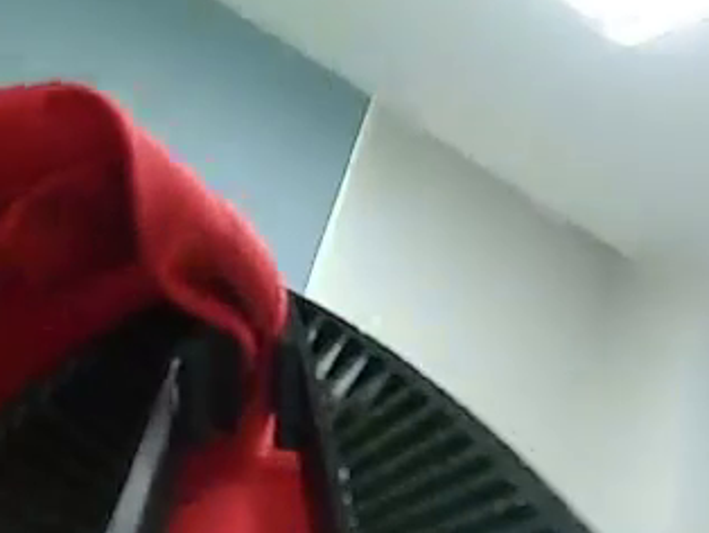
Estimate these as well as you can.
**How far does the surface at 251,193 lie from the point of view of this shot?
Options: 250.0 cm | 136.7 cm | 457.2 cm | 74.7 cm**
250.0 cm

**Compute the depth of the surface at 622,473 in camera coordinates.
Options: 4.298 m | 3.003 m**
3.003 m

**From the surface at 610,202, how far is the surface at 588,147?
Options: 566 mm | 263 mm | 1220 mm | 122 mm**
263 mm

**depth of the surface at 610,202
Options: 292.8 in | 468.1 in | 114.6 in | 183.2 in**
114.6 in

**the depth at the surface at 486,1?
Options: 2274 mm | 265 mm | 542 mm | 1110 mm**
2274 mm

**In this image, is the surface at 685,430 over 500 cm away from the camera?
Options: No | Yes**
No

